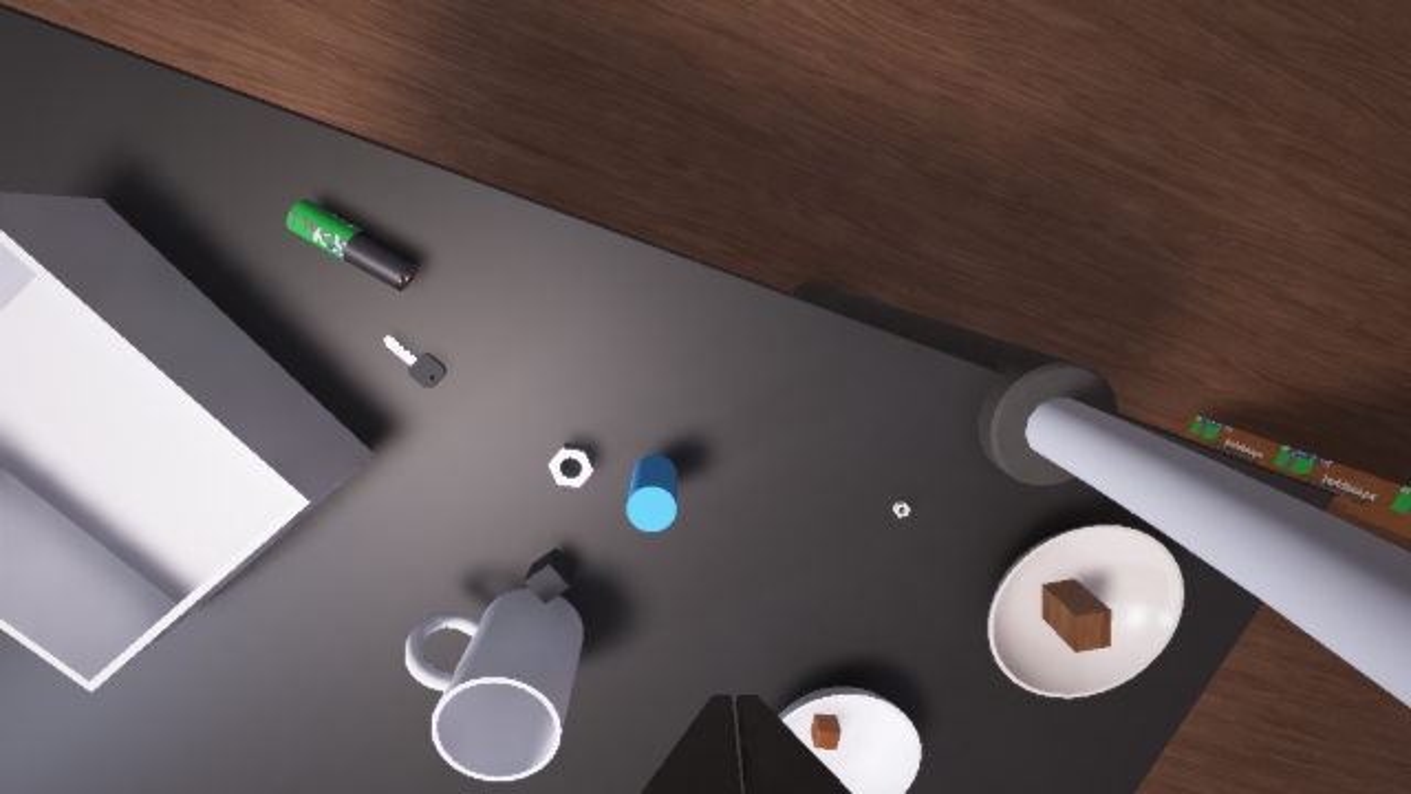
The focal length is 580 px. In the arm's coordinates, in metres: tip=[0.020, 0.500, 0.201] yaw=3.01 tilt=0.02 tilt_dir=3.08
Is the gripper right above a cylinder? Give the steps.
Cylinder: pixel (653, 492)
Going straight down, the gripper lands at: (696, 403)
Gap right in the image ≈ -0.029 m
Gap up in the image ≈ -0.042 m
Image right, in the arm's axes = (cos(yaw), sin(yaw)) = (cos(3.01), sin(3.01)) = (-0.991, 0.131)
Image up, in the arm's axes = (-sin(yaw), cos(yaw)) = (-0.131, -0.991)
Move = gap right × image right + gap up × image up = -0.029 × (-0.991, 0.131) + (-0.042) × (-0.131, -0.991) = (0.034, 0.038) m
Target = tip + move = (0.020, 0.500) + (0.034, 0.038) = (0.054, 0.538) m
Length of the move = √(0.034² + 0.038²) = 0.051 m
Lined up (within 0.02 m)? 0.051 ≥ 0.02, so no
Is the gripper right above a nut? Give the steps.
Nut: pixel (565, 473)
Going straight down, the gripper lands at: (696, 403)
Gap right in the image ≈ -0.092 m
Gap up in the image ≈ -0.047 m
Image right, in the arm's axes = (cos(yaw), sin(yaw)) = (cos(3.01), sin(3.01)) = (-0.991, 0.131)
Image up, in the arm's axes = (-sin(yaw), cos(yaw)) = (-0.131, -0.991)
Move = gap right × image right + gap up × image up = -0.092 × (-0.991, 0.131) + (-0.047) × (-0.131, -0.991) = (0.097, 0.035) m
Target = tip + move = (0.020, 0.500) + (0.097, 0.035) = (0.117, 0.535) m
Length of the move = √(0.097² + 0.035²) = 0.103 m
Lined up (within 0.02 m)? 0.103 ≥ 0.02, so no
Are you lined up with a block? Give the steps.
Block: pixel (550, 576)
Going straight down, the gripper lands at: (696, 403)
Gap right in the image ≈ -0.104 m
Gap up in the image ≈ -0.119 m
Image right, in the arm's axes = (cos(yaw), sin(yaw)) = (cos(3.01), sin(3.01)) = (-0.991, 0.131)
Image up, in the arm's axes = (-sin(yaw), cos(yaw)) = (-0.131, -0.991)
Move = gap right × image right + gap up × image up = -0.104 × (-0.991, 0.131) + (-0.119) × (-0.131, -0.991) = (0.119, 0.104) m
Target = tip + move = (0.020, 0.500) + (0.119, 0.104) = (0.139, 0.604) m
Length of the move = √(0.119² + 0.104²) = 0.158 m
Lined up (within 0.02 m)? 0.158 ≥ 0.02, so no
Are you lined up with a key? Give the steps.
Key: pixel (419, 365)
Going straight down, the gripper lands at: (696, 403)
Gap right in the image ≈ -0.182 m
Gap up in the image ≈ 0.029 m
Image right, in the arm's axes = (cos(yaw), sin(yaw)) = (cos(3.01), sin(3.01)) = (-0.991, 0.131)
Image up, in the arm's axes = (-sin(yaw), cos(yaw)) = (-0.131, -0.991)
Move = gap right × image right + gap up × image up = -0.182 × (-0.991, 0.131) + 0.029 × (-0.131, -0.991) = (0.177, -0.053) m
Target = tip + move = (0.020, 0.500) + (0.177, -0.053) = (0.197, 0.447) m
Length of the move = √(0.177² + (-0.053)²) = 0.185 m
Lined up (within 0.02 m)? 0.185 ≥ 0.02, so no
